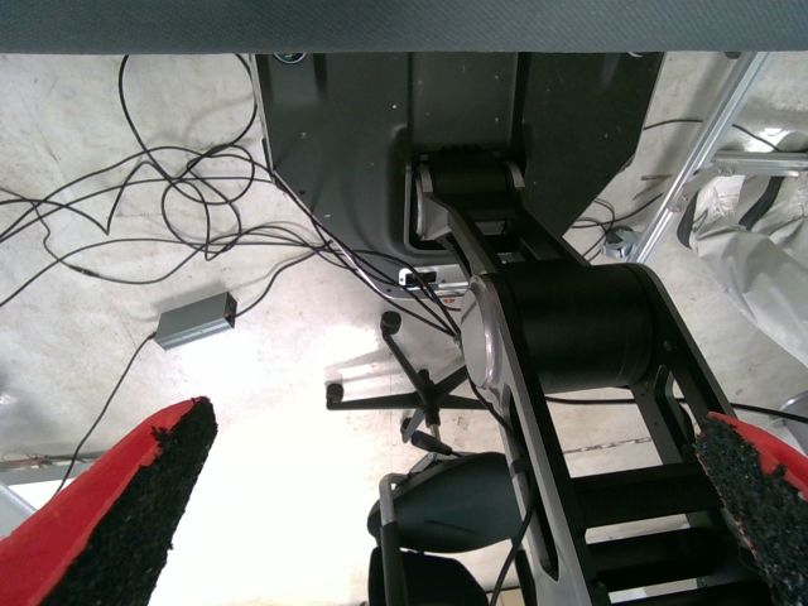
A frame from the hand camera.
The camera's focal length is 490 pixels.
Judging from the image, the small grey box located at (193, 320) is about 23.1 cm long.
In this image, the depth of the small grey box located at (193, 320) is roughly 129.3 cm.
